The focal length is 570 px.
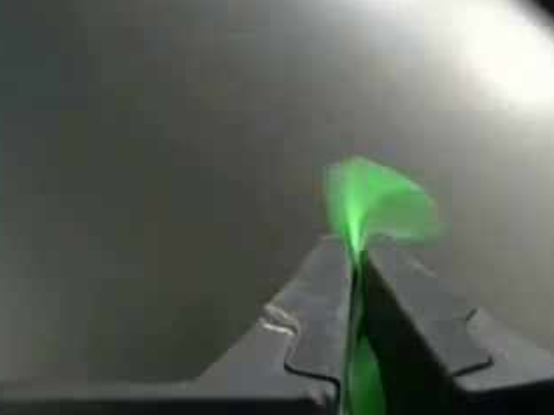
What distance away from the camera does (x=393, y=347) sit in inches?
3.21

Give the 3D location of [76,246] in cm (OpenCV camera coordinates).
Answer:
(-6.8, 1.3, 20.1)

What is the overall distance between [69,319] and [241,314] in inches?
2.23

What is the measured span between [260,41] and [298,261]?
0.099m

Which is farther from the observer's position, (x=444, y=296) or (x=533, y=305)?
(x=533, y=305)

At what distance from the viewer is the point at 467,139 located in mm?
252

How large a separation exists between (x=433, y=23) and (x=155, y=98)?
5.55 inches

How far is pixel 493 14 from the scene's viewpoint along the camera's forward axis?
282mm

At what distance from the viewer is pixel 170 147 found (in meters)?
0.221

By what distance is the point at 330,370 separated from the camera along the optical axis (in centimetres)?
6.2

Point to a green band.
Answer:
(369, 209)

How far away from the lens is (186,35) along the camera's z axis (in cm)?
23.9

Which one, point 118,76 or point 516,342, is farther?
point 118,76

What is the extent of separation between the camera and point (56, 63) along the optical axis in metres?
0.223

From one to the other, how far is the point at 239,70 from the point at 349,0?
0.229ft

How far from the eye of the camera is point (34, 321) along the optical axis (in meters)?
0.190

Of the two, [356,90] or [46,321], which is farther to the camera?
[356,90]

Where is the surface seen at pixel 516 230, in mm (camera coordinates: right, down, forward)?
(103, 10, 240)
